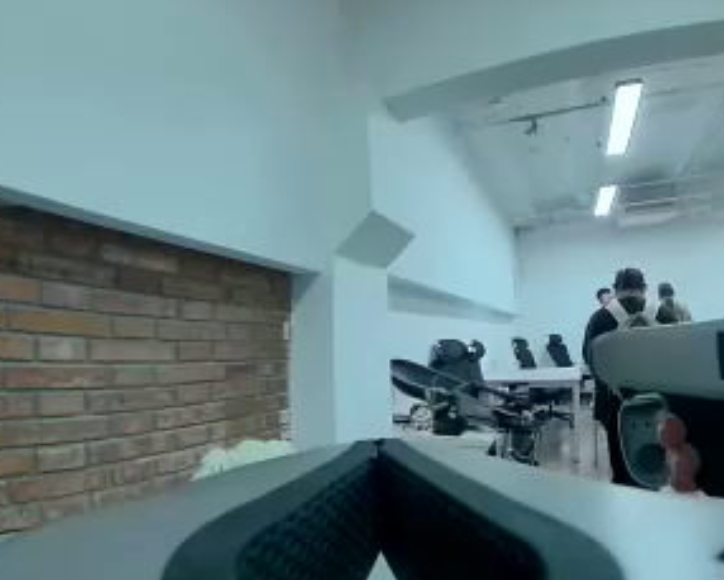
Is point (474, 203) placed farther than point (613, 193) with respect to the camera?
No

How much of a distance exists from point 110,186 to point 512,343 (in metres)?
4.965

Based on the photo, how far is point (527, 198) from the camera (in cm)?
492.2

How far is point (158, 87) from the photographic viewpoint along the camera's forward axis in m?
0.801

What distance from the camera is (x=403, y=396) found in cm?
193.7

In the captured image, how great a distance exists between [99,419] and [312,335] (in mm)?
733

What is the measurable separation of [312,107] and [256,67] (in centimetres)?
31.4

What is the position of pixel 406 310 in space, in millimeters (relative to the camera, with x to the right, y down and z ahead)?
(282, 131, 2426)

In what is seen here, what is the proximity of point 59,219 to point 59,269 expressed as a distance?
0.113m

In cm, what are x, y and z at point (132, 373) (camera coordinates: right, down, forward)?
(-56.4, 21.4, 86.7)

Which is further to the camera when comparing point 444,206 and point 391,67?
point 444,206

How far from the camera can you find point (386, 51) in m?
1.455

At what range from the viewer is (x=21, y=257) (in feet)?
2.131

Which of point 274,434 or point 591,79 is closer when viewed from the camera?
point 274,434

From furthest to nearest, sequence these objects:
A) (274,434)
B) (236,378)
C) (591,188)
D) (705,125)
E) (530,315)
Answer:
1. (530,315)
2. (591,188)
3. (705,125)
4. (274,434)
5. (236,378)

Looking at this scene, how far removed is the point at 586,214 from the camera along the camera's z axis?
4.686 metres

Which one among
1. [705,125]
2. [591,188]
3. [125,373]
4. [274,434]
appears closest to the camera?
[125,373]

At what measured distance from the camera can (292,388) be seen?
1376mm

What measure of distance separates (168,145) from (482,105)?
9.344 feet

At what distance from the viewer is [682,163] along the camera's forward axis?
3894 millimetres

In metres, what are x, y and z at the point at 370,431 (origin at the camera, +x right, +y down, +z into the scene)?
(0.032, 0.550, 1.448)

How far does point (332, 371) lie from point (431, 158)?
6.207 ft

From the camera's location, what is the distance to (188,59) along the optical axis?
2.866 feet
